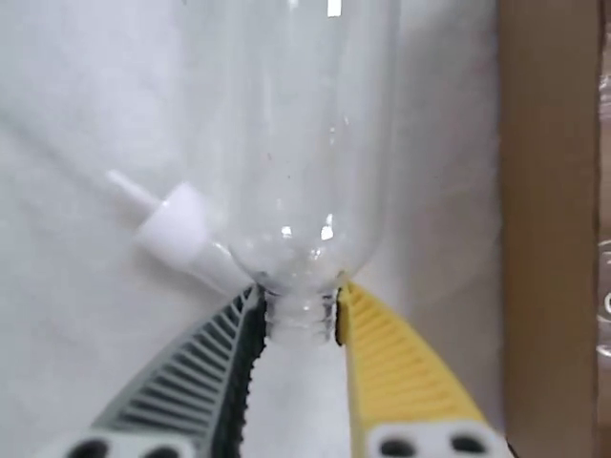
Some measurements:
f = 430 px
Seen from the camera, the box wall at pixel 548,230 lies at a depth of 12.2 centimeters.
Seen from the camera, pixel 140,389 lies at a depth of 8.9 centimeters.
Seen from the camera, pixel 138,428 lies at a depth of 8.0 centimeters.
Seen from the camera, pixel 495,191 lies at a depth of 14.6 centimeters.
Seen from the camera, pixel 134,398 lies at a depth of 8.7 centimeters.
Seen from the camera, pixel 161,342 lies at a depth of 15.1 centimeters.
